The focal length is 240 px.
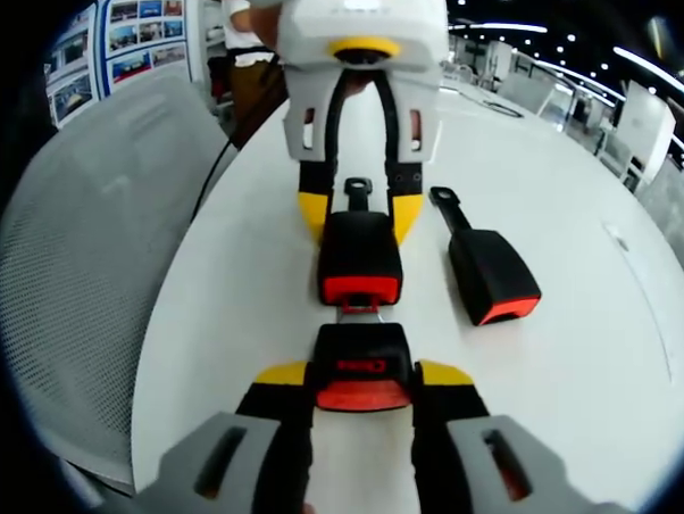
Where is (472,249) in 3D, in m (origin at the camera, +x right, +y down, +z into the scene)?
(0.090, -0.005, 0.148)

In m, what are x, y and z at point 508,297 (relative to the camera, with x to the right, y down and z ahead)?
(0.100, 0.025, 0.118)

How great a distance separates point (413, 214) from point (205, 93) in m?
2.327

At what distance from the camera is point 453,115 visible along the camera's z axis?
1.561 feet

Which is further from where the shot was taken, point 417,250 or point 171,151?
point 171,151

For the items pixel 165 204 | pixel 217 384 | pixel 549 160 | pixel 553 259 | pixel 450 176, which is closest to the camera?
pixel 217 384

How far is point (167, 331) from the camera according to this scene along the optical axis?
14.0 cm

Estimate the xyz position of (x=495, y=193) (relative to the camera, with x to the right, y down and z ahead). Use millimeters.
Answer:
(187, -78, 242)

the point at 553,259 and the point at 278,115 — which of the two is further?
the point at 278,115

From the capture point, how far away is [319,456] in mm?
94

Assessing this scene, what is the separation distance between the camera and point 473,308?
0.444 ft

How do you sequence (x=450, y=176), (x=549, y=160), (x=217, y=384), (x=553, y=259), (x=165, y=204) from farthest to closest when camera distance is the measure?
(x=549, y=160), (x=450, y=176), (x=165, y=204), (x=553, y=259), (x=217, y=384)

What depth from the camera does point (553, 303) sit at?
0.142 metres

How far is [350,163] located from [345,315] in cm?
20.8

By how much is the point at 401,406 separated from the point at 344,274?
77 millimetres

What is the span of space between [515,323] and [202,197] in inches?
13.45

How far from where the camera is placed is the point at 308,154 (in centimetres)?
14.0

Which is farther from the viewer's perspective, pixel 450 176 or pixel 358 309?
pixel 450 176

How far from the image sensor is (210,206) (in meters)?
0.236

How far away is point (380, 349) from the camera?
109 mm

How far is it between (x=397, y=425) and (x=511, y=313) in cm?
10.3

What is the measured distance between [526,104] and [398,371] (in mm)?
1640

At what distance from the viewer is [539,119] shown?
28.27 inches
